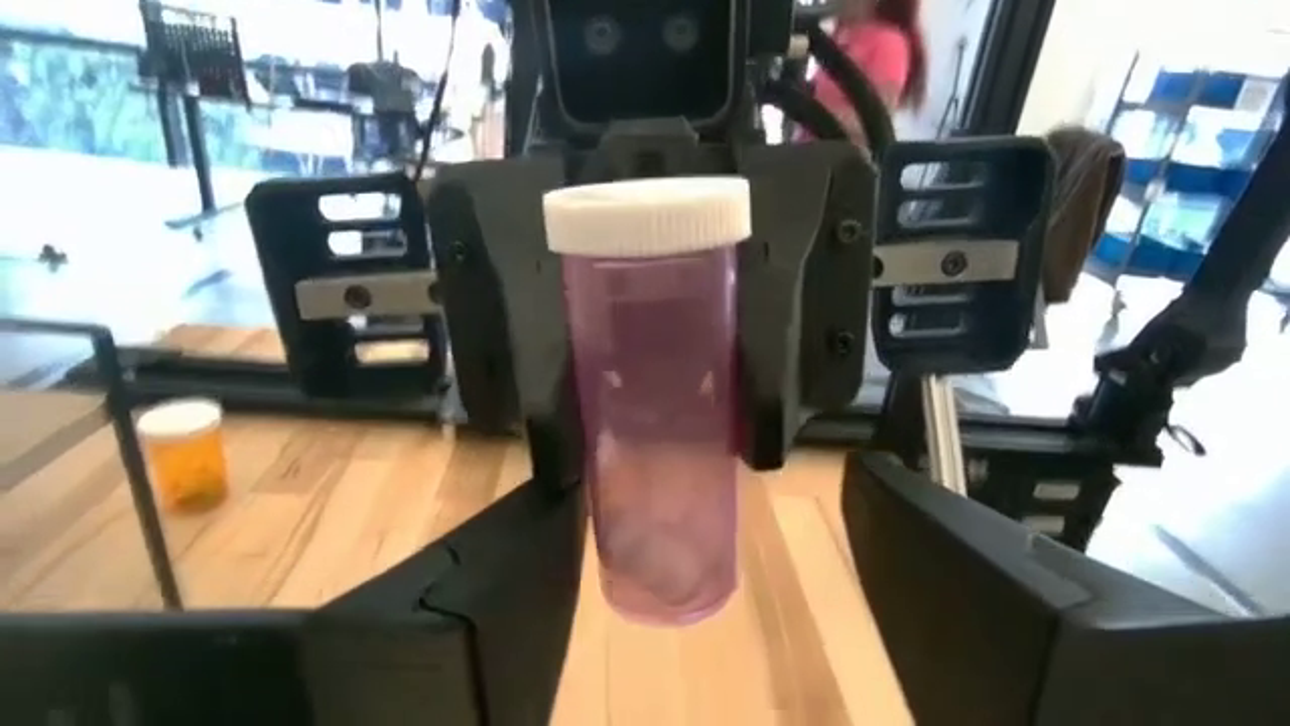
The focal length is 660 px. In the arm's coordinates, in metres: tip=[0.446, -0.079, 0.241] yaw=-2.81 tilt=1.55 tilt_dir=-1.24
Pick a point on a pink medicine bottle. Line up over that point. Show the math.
Pink medicine bottle: pixel (648, 232)
Spot straight below the gripper: (712, 483)
Gap right in the picture ≈ -0.016 m
Gap up in the picture ≈ -0.018 m, after correcting for the viewing angle (in raw pixels, the point is above the landing spot)
Picture right, in the arm's axes = (cos(yaw), sin(yaw)) = (cos(-2.81), sin(-2.81)) = (-0.946, -0.326)
Picture up, in the arm's axes = (-sin(yaw), cos(yaw)) = (0.326, -0.946)
Move = gap right × picture right + gap up × picture up = -0.016 × (-0.946, -0.326) + (-0.018) × (0.326, -0.946) = (0.009, 0.022) m
Goal = tip + move = (0.446, -0.079) + (0.009, 0.022) = (0.455, -0.057) m
Length of the move = √(0.009² + 0.022²) = 0.024 m
Lined up before the move (within 0.02 m)? 0.024 ≥ 0.02, so no
